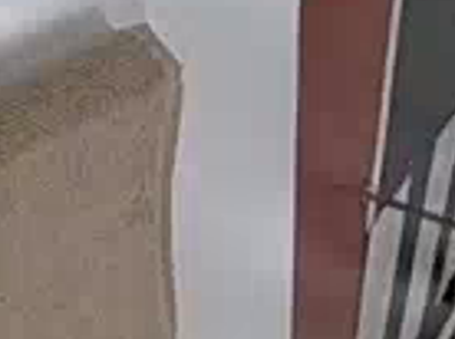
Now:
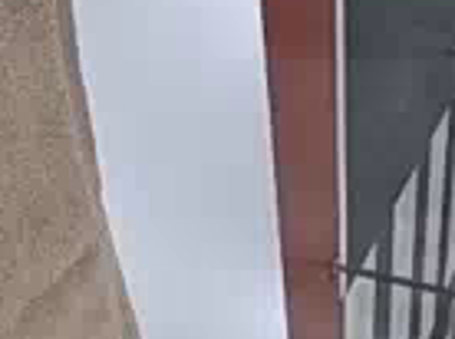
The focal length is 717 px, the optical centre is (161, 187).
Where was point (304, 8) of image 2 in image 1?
out of view
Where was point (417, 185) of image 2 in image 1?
out of view
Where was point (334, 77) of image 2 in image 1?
out of view
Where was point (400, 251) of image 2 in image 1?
[435, 187]
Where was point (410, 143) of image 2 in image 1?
out of view
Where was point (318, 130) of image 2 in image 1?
[367, 49]
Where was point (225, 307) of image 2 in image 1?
[223, 182]
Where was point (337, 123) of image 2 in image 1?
[389, 45]
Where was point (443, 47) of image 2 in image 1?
out of view
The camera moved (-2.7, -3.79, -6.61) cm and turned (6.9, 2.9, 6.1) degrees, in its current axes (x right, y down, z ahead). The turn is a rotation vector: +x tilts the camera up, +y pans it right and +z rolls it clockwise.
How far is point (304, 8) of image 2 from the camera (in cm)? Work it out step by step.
In image 1: out of view, so can't triangulate
Depth ≈ 268.8 cm
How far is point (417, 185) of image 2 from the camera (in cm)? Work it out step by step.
In image 1: out of view, so can't triangulate
Depth ≈ 501.9 cm
